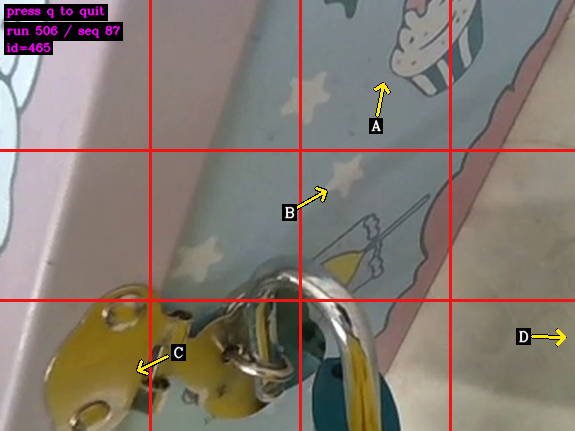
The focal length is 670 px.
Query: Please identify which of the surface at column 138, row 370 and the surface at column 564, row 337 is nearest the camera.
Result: surface at column 138, row 370
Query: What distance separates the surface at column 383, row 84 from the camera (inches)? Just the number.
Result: 3.4
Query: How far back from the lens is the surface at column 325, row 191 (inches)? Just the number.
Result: 3.6
